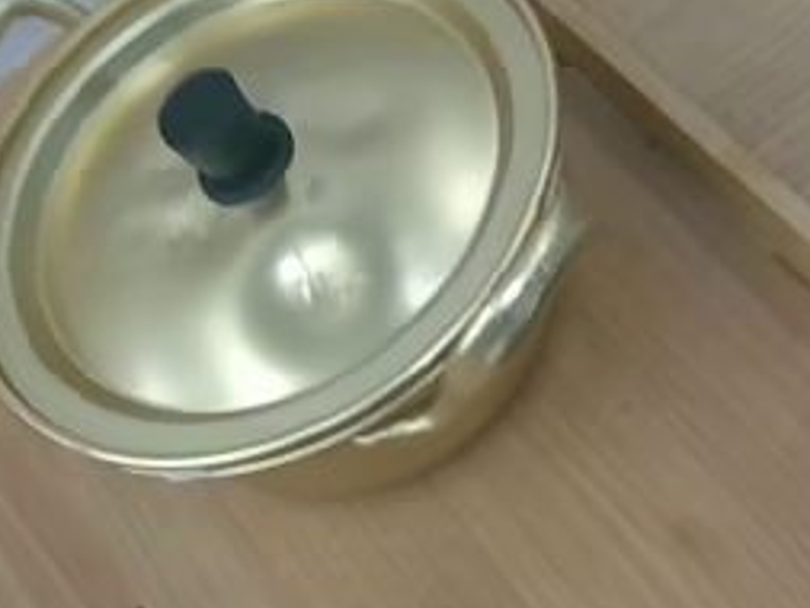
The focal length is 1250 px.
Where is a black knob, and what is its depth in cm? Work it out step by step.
Location: (232, 132)
Endpoints: (173, 88), (273, 188)
Apparent size = √((273 − 173)² + (188 − 88)²) = 141 px
Real size ≈ 3.0 cm
Depth = focal length × real size ÷ apparent size = 1250 × 3.0 ÷ 141 = 26.6 cm
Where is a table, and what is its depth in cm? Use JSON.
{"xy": [747, 587], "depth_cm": 29.4}
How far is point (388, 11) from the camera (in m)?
0.282
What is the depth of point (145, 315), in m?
0.272
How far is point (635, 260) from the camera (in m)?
0.327
